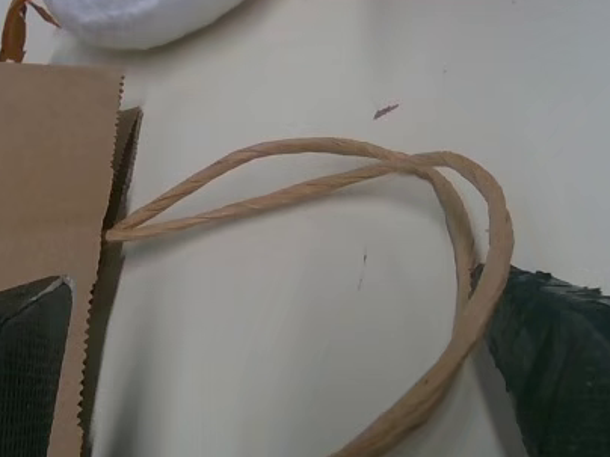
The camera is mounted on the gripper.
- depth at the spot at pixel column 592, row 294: 8.2 cm
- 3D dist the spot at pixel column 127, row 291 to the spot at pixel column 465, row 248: 8.4 cm
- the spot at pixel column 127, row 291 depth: 15.3 cm
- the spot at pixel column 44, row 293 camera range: 8.5 cm
